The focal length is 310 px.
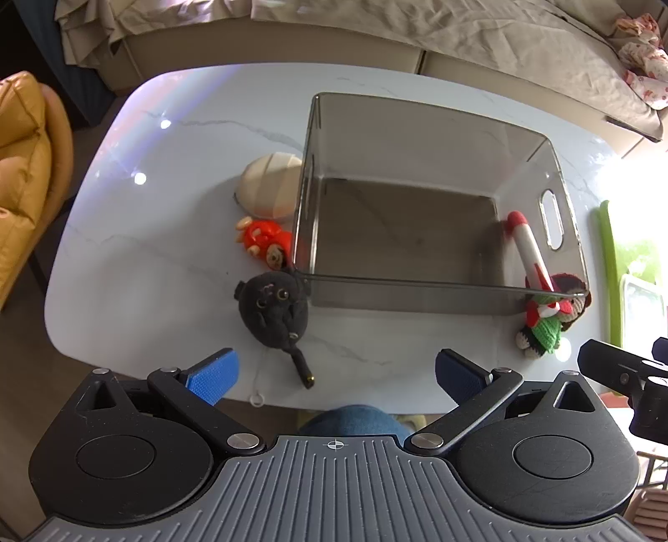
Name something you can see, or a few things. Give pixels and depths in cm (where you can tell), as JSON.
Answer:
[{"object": "empty bin", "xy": [418, 234], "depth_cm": 39.6}, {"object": "smoky plastic bin", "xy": [422, 288]}]

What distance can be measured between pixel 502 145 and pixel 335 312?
11.12 inches

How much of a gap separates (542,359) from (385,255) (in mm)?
269

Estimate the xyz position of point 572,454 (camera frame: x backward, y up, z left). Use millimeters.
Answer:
(-46, -40, -53)

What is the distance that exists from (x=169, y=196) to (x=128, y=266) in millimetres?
119

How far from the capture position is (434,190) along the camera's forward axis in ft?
1.36

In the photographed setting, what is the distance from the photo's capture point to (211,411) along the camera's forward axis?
0.07 meters

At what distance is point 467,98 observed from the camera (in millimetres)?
490

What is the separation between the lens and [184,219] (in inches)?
15.63

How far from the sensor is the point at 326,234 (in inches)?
15.46

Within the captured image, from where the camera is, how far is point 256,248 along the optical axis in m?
0.35

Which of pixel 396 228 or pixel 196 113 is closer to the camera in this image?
pixel 396 228

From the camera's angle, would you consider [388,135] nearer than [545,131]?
Yes

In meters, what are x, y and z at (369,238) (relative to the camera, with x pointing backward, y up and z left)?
(-0.392, 0.048, -0.044)

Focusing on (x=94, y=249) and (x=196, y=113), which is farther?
(x=196, y=113)

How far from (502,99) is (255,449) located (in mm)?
699

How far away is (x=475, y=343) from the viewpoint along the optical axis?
360 mm

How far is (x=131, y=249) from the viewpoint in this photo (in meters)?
0.38
